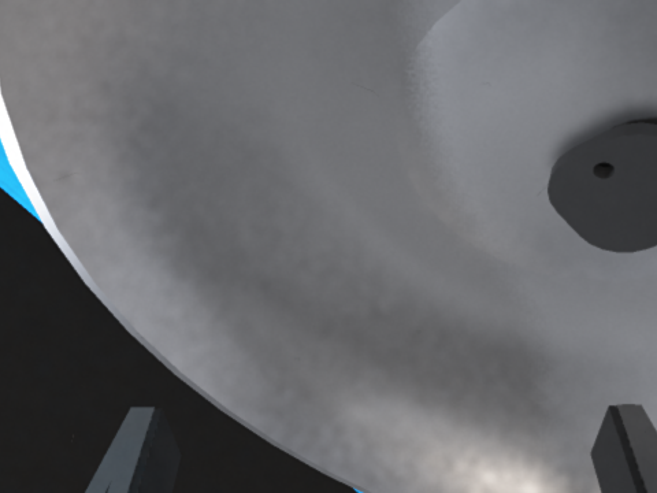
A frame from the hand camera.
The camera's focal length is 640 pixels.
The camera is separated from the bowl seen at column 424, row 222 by 15 centimeters.
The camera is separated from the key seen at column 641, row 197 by 12 centimeters.
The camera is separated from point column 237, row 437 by 67 centimeters.
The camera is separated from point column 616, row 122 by 12 centimeters.
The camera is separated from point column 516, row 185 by 13 centimeters.
